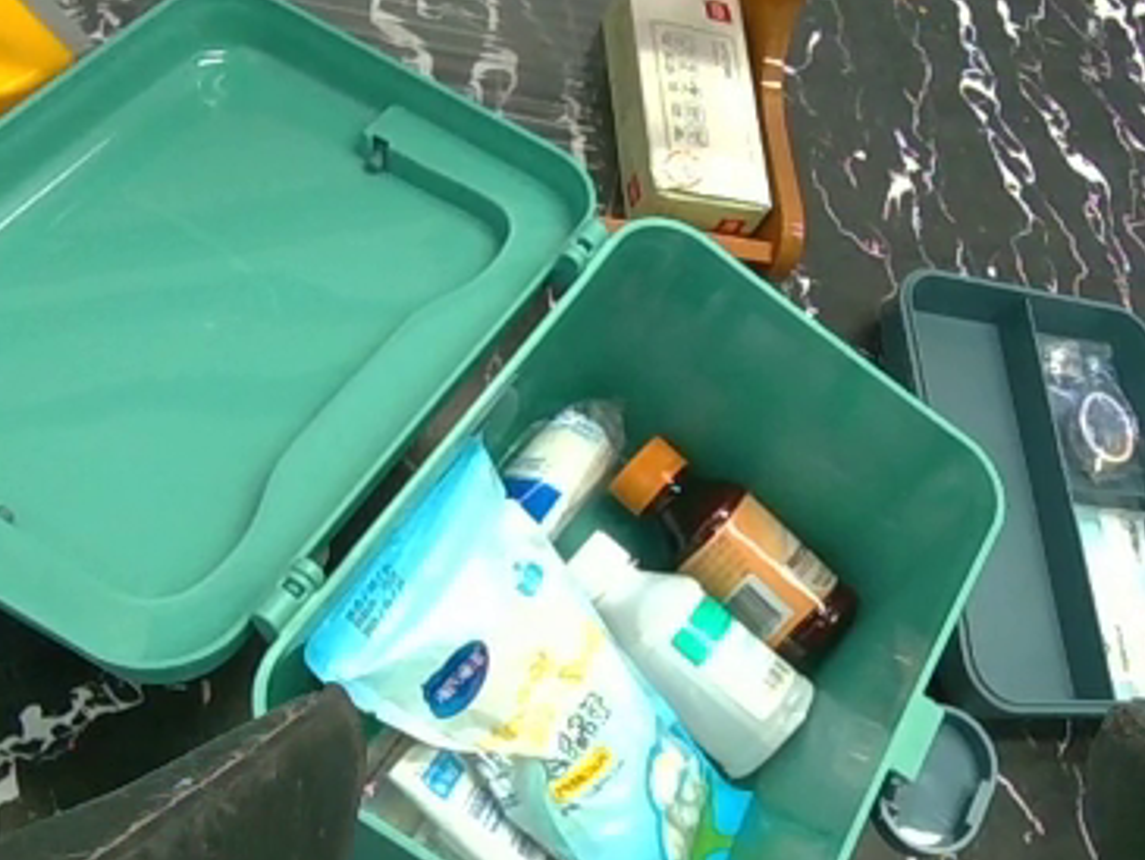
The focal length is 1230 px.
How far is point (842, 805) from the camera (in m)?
0.358
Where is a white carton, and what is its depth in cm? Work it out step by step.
Pixel: (688, 133)
Edges: (616, 114), (753, 96)
Span in the image = √((753 - 616)² + (114 - 96)²) = 138 px
Physical span ≈ 6.1 cm
Depth = focal length · physical span / span in the image = 1230 · 6.1 / 138 = 54.4 cm
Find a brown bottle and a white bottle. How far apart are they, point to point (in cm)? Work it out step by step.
Brown bottle: pixel (738, 550), depth ≈ 45.4 cm
White bottle: pixel (738, 698), depth ≈ 43.0 cm
Gap in the image plane ≈ 5.2 cm
Depth gap = 45.4 - 43.0 = 2.4 cm
Total distance = √(gap in the image plane² + depth gap²) = √(5.2² + 2.4²) = 5.7 cm
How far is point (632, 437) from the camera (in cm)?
48.3
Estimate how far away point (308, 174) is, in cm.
39.7
